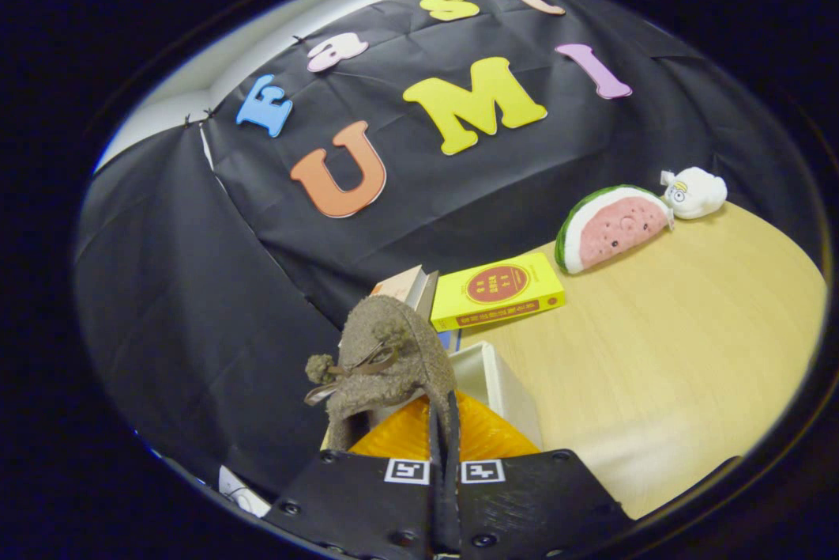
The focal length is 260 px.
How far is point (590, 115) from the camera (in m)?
0.558
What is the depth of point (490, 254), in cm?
83.1
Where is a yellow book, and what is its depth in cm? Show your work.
Pixel: (498, 291)
Opposite edges: (433, 307), (557, 277)
Size in the image = √((557 − 433)² + (307 − 277)²) = 128 px
Actual size ≈ 26.3 cm
Depth = focal length × actual size / size in the image = 260 × 26.3 / 128 = 53.4 cm
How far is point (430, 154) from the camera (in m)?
0.688
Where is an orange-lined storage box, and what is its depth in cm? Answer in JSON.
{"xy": [494, 386], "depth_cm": 20.1}
